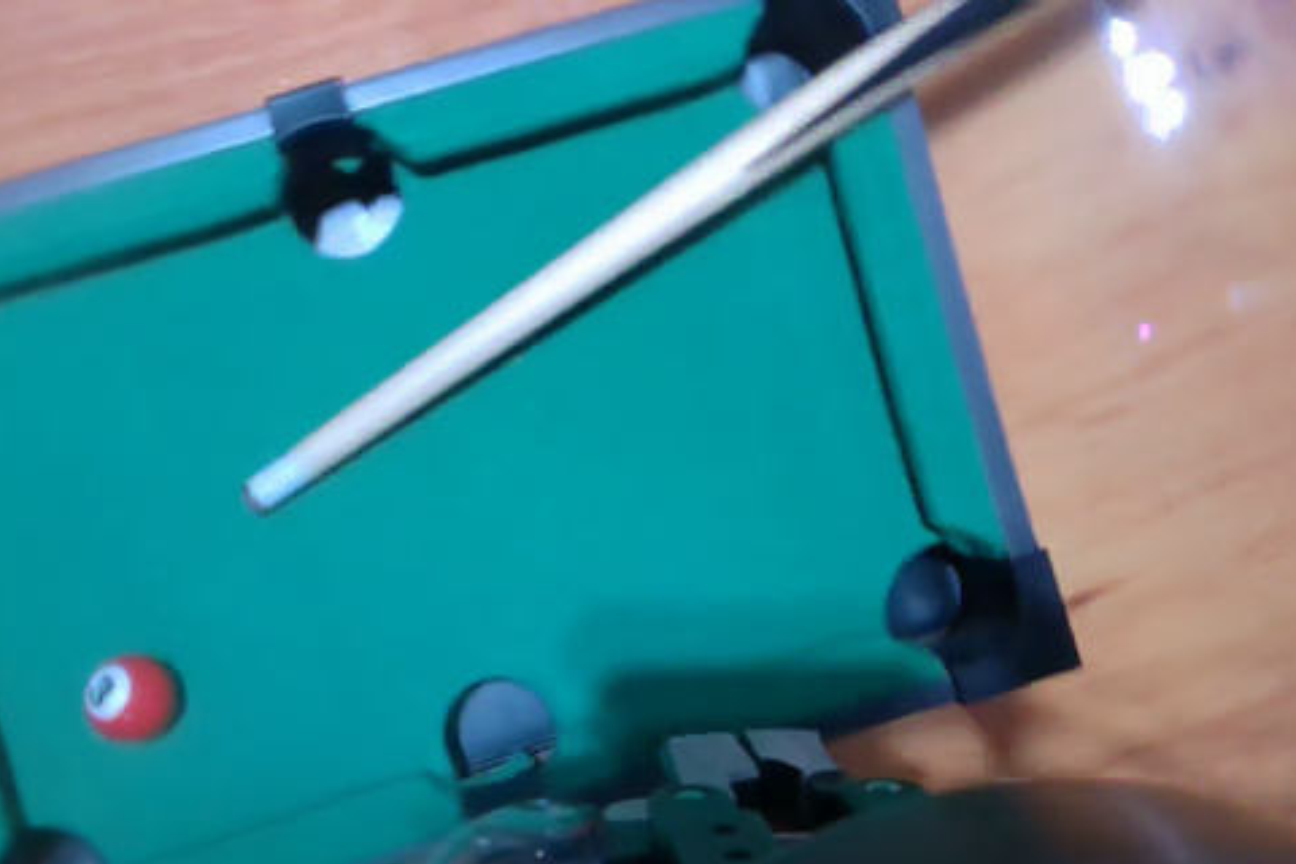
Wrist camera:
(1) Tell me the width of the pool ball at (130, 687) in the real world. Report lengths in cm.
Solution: Roughly 2.6 cm.
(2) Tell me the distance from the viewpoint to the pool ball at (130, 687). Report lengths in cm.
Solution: Estimated at 35.6 cm.
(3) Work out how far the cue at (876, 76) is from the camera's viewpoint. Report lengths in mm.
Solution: 352 mm or so.
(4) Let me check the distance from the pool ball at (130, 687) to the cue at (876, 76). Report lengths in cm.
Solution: roughly 27.8 cm
